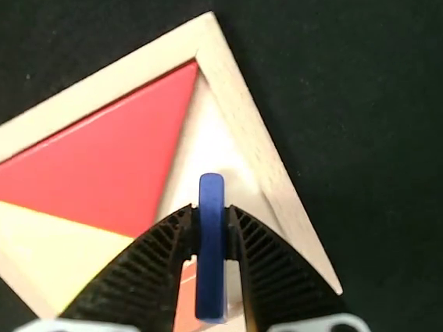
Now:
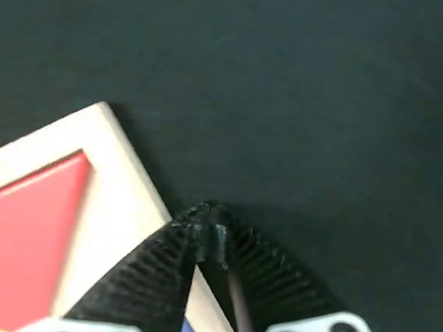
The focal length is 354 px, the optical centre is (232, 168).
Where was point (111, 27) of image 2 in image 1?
out of view
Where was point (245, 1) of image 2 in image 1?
out of view
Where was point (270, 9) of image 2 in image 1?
out of view
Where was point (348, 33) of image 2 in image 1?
out of view
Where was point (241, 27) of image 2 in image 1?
out of view
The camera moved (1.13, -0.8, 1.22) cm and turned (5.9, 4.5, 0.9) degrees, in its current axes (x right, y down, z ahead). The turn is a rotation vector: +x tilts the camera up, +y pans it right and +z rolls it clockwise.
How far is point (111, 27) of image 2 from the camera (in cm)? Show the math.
Same point in image 1: out of view, so can't triangulate
Depth ≈ 10.7 cm
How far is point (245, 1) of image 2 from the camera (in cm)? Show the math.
Same point in image 1: out of view, so can't triangulate
Depth ≈ 10.9 cm
